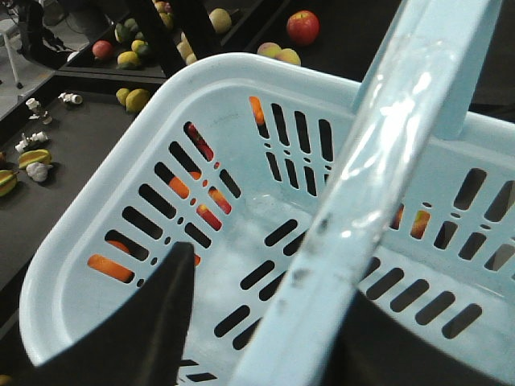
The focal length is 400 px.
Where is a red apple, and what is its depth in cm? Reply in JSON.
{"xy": [302, 26], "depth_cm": 112.2}
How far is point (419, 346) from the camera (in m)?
0.07
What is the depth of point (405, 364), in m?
0.07
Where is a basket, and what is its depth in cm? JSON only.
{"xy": [442, 279], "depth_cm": 29.3}
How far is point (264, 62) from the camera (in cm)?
23.5
